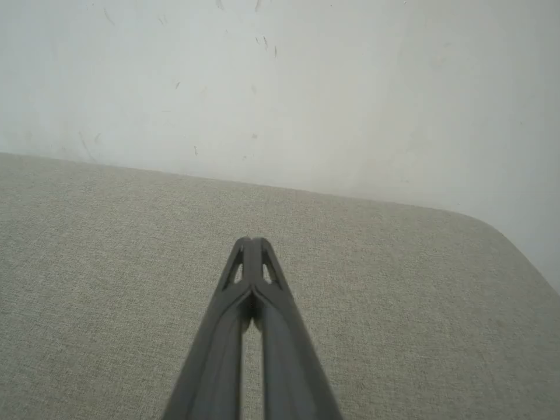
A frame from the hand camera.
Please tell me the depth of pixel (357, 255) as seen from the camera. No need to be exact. 14 in.
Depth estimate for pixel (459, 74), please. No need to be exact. 19 in.
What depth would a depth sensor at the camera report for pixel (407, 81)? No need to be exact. 20 in.
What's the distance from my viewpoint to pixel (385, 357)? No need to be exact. 10 in.
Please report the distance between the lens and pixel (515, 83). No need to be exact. 19 in.
